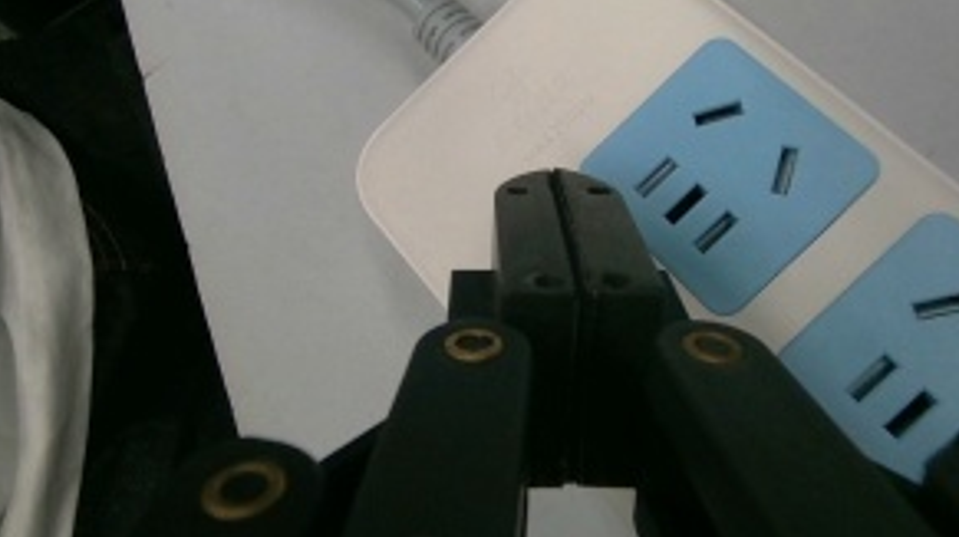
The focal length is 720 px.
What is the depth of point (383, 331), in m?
0.15
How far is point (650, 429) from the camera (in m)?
0.07
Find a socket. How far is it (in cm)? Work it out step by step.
Location: (736, 169)
Opposite edges: (653, 92), (802, 246)
Span in the image = sqrt((802 - 653)**2 + (246 - 92)**2) = 214 px
Physical span ~ 3.3 cm
Distance from the camera = focal length * physical span / span in the image = 720 * 3.3 / 214 = 11.1 cm
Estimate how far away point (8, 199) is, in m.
0.29
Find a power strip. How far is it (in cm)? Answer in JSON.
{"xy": [950, 340], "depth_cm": 9.8}
